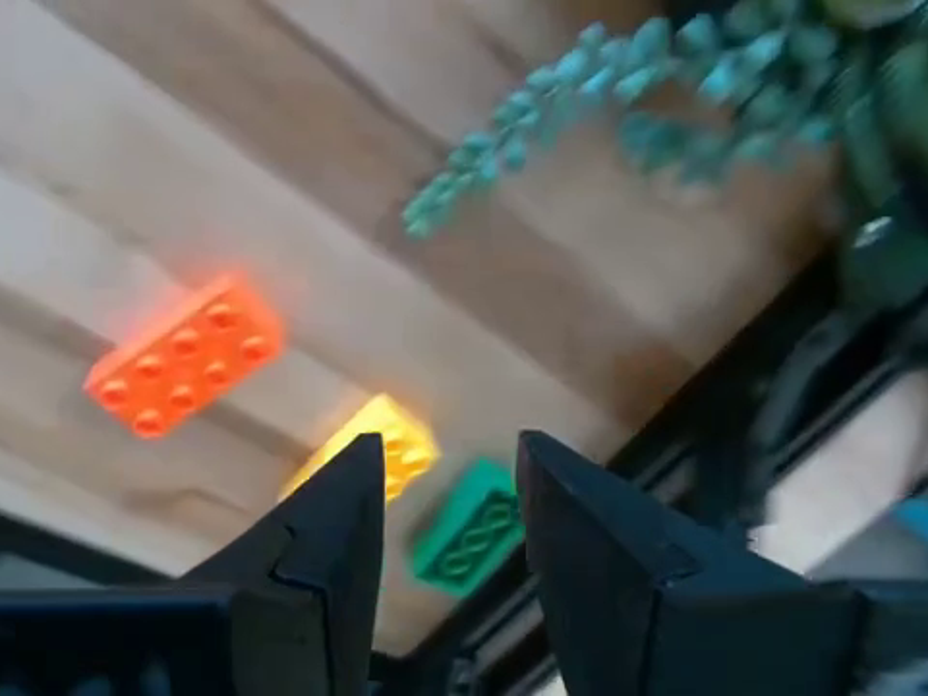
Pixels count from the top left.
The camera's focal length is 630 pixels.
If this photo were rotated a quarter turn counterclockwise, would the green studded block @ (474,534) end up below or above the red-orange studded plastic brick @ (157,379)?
Above

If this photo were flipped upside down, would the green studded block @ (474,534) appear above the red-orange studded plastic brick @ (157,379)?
Yes

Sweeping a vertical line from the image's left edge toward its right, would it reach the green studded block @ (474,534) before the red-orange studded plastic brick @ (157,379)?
No

